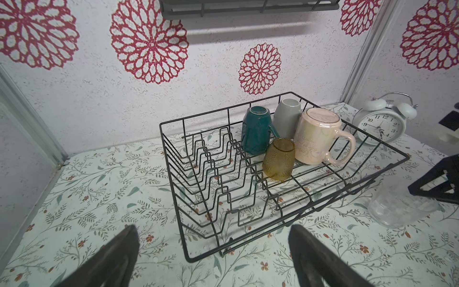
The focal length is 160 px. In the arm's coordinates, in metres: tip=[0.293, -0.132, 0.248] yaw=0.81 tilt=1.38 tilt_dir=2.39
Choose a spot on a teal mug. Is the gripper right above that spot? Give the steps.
Teal mug: at (256, 134)
Where the gripper would land: below the image
Offset right in the image ~ 0.093 m
Offset up in the image ~ 0.300 m
Image right, in the arm's axes = (cos(yaw), sin(yaw)) = (cos(0.81), sin(0.81)) = (0.689, 0.724)
Image up, in the arm's axes = (-sin(yaw), cos(yaw)) = (-0.724, 0.689)
Move = offset right * image right + offset up * image up = 0.093 * (0.689, 0.724) + 0.300 * (-0.724, 0.689) = (-0.153, 0.274) m
Target = tip + move = (0.293, -0.132) + (-0.153, 0.274) = (0.140, 0.142) m
Distance to move = sqrt((-0.153)**2 + 0.274**2) = 0.314 m
Lined up (within 0.02 m)? 0.314 >= 0.02, so no
